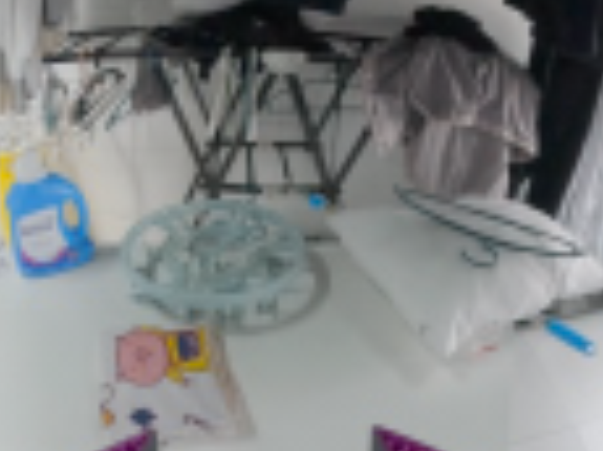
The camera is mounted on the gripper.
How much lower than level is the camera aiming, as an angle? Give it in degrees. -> 29
